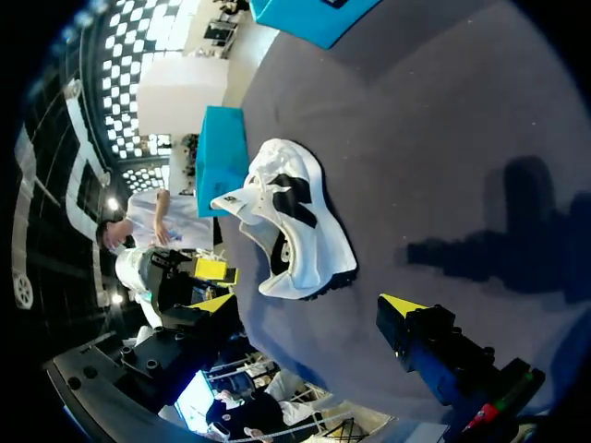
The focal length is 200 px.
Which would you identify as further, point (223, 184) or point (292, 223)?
point (223, 184)

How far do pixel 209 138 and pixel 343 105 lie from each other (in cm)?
46.1

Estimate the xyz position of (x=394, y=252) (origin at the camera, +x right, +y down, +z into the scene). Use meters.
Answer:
(0.099, 0.029, 0.207)

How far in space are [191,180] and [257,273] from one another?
24.468 ft

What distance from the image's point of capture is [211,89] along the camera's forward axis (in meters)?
3.919

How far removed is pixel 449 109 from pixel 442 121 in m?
0.016

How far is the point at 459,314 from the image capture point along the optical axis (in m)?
0.140

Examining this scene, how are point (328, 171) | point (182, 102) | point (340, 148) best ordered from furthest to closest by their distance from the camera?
point (182, 102) > point (328, 171) > point (340, 148)

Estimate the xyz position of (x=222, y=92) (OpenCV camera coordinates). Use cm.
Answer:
(-246.8, -383.5, 416.8)

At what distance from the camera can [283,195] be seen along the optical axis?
25.8 cm

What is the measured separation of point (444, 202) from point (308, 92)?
0.295m

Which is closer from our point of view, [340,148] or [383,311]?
[383,311]

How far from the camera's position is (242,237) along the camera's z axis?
669mm

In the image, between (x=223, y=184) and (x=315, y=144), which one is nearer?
(x=315, y=144)

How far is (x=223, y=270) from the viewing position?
21.7cm

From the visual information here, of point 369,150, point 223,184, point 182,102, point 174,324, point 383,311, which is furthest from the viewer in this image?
point 182,102

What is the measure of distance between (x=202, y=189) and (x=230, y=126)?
0.769 ft

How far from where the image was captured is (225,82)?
4.039m

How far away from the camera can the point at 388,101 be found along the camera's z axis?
18.2 cm

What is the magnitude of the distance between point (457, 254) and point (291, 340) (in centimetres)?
44.9

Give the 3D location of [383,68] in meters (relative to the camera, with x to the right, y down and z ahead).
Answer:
(0.096, -0.202, 0.172)

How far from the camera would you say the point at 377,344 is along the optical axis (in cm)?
23.1

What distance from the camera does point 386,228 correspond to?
21.4 centimetres
